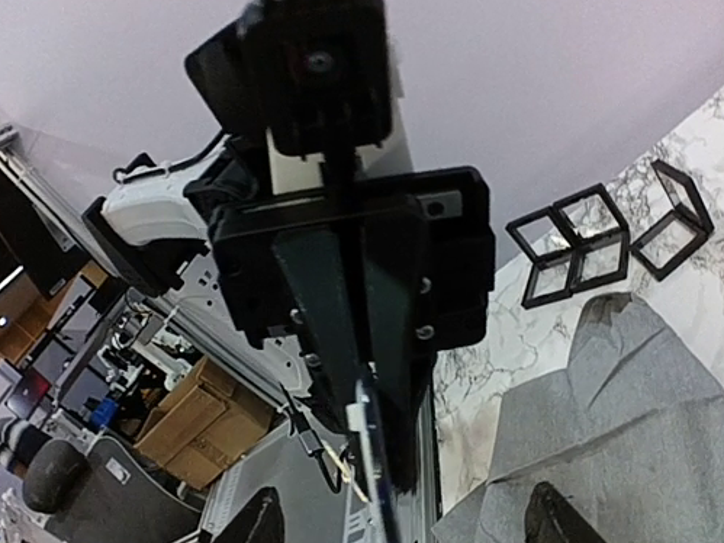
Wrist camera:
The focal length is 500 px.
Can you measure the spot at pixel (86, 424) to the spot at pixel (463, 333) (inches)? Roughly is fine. 156
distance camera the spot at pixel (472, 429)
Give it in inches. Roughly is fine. 20
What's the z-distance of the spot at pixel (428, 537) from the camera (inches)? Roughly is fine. 18
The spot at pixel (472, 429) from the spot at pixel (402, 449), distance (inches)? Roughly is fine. 17
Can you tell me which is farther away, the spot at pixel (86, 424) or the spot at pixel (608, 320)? spot at pixel (86, 424)
